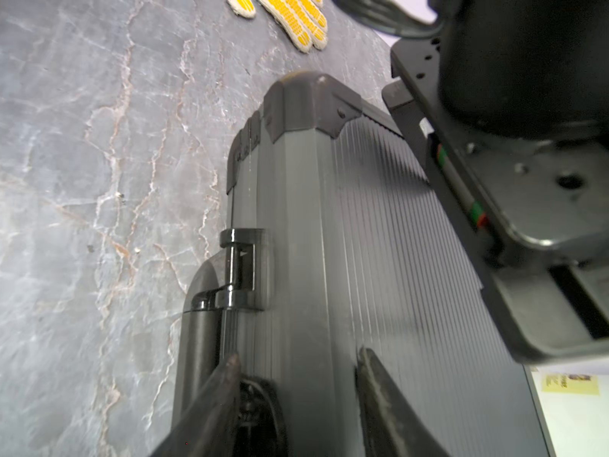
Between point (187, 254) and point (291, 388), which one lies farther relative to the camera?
point (187, 254)

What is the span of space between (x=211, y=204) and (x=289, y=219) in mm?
100

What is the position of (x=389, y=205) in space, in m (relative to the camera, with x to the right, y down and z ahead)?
(0.045, -0.012, 0.139)

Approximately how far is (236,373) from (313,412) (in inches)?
1.11

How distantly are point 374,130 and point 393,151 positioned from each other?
0.72 inches

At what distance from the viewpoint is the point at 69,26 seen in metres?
0.164

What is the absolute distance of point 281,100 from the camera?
133 millimetres

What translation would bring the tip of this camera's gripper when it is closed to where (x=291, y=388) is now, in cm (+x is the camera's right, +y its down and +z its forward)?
(-0.2, 0.2, -0.7)

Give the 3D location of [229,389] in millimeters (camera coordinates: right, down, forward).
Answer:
(-23, 45, 78)

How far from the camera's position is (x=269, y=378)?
0.098 m

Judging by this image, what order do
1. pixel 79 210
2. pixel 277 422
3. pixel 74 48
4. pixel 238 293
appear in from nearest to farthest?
pixel 277 422 → pixel 238 293 → pixel 79 210 → pixel 74 48

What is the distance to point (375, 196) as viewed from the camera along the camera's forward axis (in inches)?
5.29

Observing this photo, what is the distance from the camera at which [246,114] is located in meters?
0.232

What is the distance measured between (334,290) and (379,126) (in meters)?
0.104

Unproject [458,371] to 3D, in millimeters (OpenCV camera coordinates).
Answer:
(78, 68, 135)

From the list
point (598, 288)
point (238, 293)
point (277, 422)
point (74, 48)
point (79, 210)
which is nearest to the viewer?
point (598, 288)

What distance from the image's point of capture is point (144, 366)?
137 millimetres

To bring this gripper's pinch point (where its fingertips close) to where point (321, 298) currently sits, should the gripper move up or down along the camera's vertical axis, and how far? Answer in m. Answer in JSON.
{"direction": "up", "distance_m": 0.024}

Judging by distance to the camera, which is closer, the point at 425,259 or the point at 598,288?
the point at 598,288

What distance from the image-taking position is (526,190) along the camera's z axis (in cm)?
6.7

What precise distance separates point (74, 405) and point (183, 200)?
11.4 cm

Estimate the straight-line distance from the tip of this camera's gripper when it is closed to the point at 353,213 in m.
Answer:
0.066

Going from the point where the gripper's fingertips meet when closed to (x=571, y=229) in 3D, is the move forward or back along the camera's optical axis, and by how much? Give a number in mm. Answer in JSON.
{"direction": "back", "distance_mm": 36}

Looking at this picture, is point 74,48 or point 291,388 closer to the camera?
point 291,388

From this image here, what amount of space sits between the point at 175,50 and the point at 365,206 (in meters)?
0.206

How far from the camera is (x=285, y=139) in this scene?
0.407ft

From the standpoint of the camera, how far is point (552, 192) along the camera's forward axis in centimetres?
6.5
